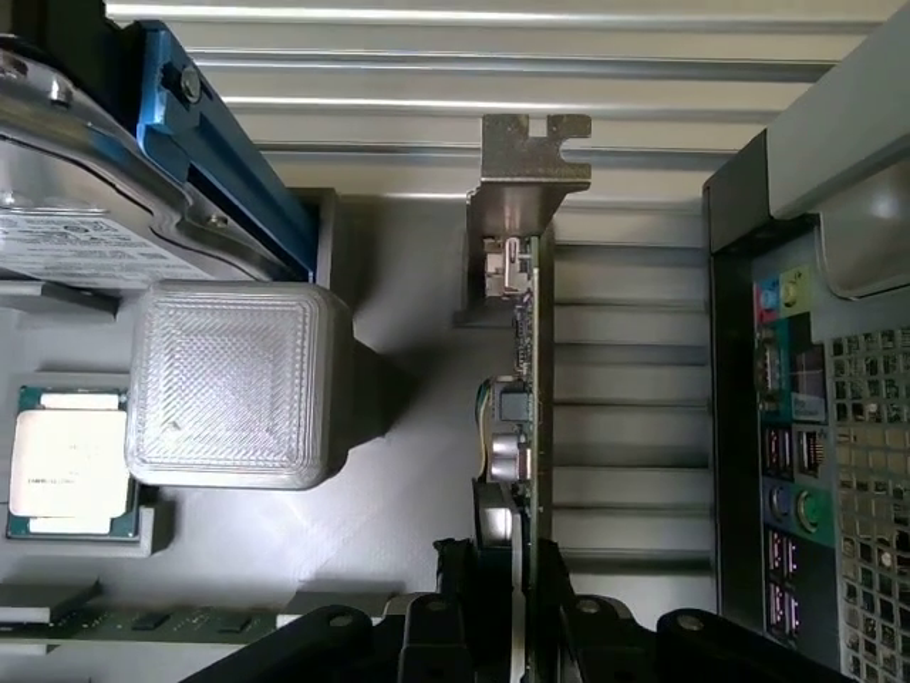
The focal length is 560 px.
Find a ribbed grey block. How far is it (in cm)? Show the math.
Position in the image: (235, 386)
Opposite edges: (131, 381), (353, 389)
Span in pixels = sqrt((353 - 131)^2 + (389 - 381)^2) = 222 px
Real span ≈ 3.0 cm
Distance = focal length * real span / span in pixels = 560 * 3.0 / 222 = 7.6 cm
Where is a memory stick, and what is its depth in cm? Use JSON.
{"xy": [144, 621], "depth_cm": 19.2}
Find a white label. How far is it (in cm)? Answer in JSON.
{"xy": [88, 245], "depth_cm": 14.0}
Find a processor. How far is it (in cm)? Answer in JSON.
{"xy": [70, 461], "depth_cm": 19.6}
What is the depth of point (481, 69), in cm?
23.4
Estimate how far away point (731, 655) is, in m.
0.089
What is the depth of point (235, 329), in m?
0.074
